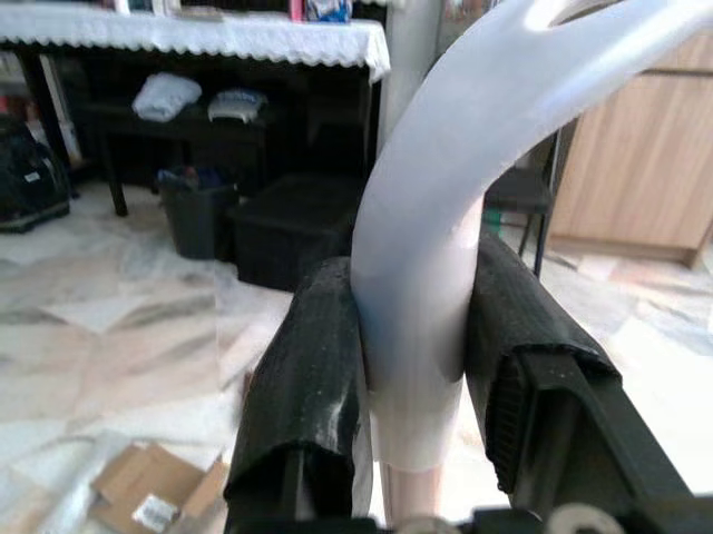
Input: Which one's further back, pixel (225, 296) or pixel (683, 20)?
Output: pixel (225, 296)
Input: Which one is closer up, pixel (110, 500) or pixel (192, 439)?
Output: pixel (110, 500)
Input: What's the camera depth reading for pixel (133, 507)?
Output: approx. 752 mm
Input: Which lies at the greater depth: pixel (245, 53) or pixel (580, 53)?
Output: pixel (245, 53)
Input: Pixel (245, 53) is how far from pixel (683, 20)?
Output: approx. 1579 mm
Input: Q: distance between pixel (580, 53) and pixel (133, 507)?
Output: approx. 916 mm
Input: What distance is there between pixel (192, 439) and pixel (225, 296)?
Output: approx. 502 mm
